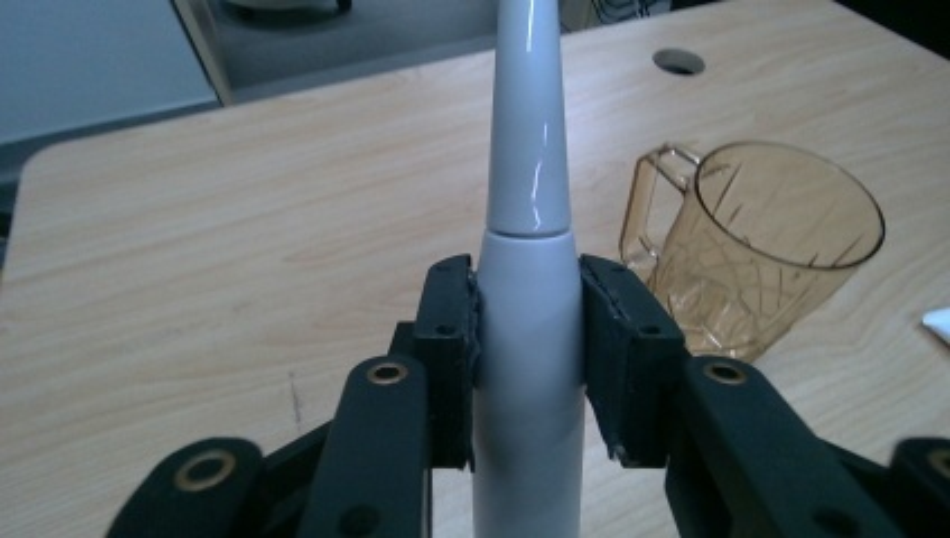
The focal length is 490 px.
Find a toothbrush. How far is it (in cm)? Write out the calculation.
Position in the image: (527, 292)
Endpoints: (478, 268), (579, 268)
Size in pixels = 579 - 478 = 101 px
Real size: about 1.9 cm
Depth = focal length * real size / size in pixels = 490 * 1.9 / 101 = 9.2 cm
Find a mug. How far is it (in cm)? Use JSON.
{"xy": [760, 254], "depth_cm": 18.4}
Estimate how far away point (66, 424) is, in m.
0.241
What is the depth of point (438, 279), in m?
0.094
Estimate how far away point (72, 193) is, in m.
0.337
